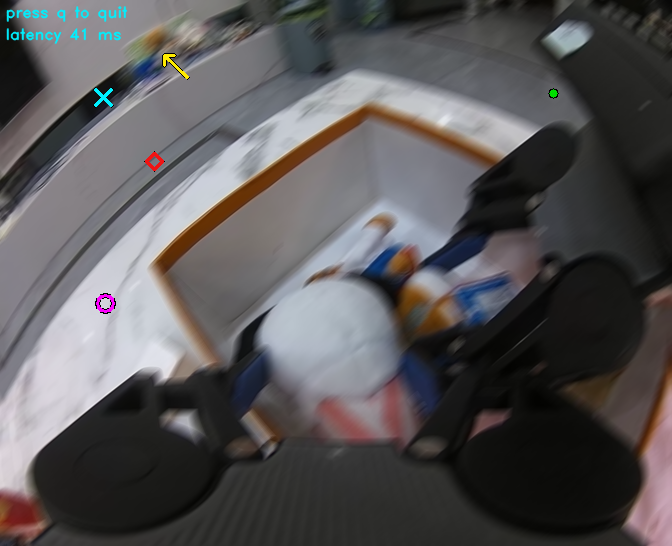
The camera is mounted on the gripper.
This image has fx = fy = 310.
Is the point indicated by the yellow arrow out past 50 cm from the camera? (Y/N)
Y

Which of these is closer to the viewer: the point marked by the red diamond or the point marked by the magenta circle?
The point marked by the magenta circle is nearer the lens.

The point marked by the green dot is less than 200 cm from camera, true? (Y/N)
Y

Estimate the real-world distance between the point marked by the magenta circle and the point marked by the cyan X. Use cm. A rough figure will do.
Roughly 155 cm.

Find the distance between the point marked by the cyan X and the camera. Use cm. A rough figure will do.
Looks like 106 cm.

